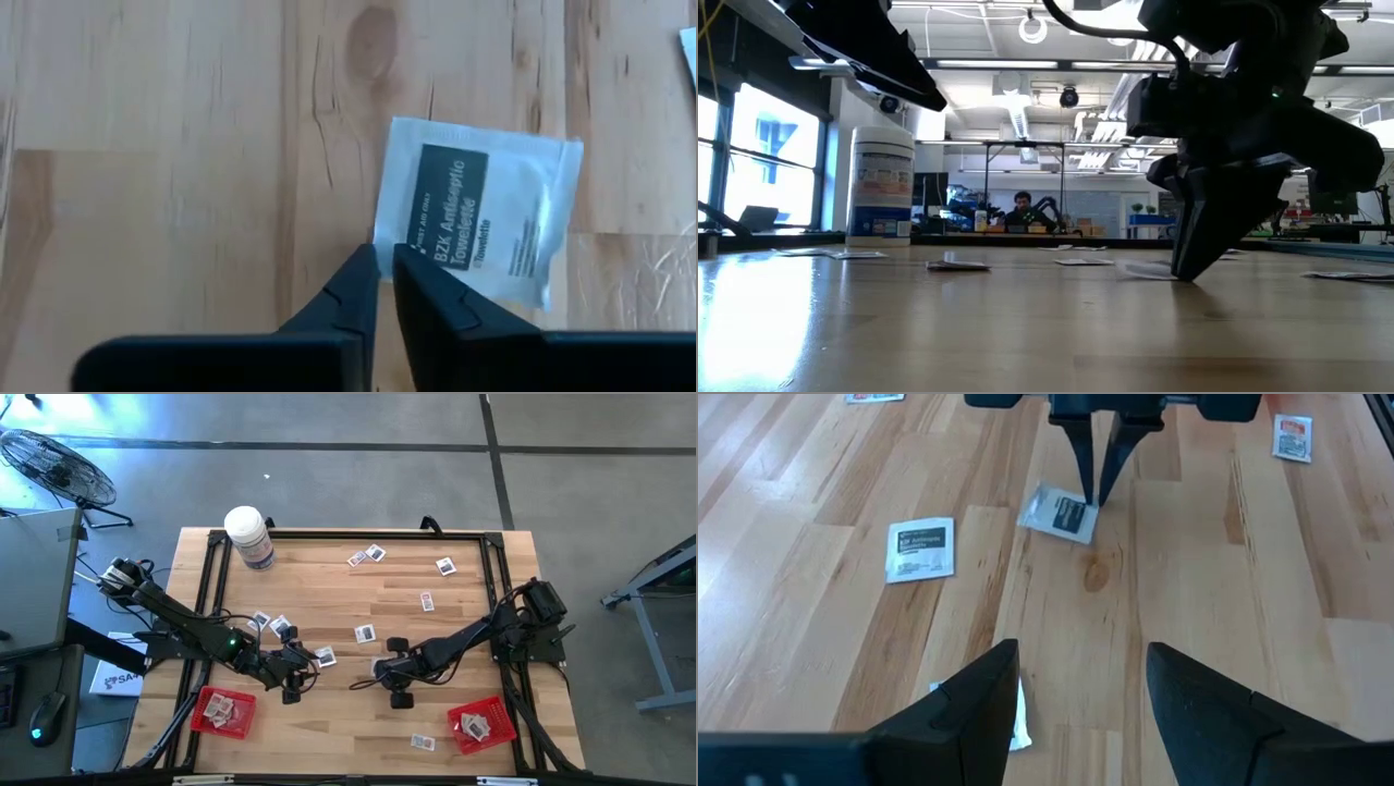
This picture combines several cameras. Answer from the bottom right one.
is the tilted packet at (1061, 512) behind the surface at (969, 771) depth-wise yes
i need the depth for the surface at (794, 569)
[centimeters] around 29.3 centimeters
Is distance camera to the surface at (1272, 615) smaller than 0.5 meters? yes
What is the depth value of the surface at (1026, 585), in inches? around 10.9 inches
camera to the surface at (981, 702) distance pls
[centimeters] around 6.8 centimeters
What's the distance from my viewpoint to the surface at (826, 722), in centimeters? around 23.3 centimeters
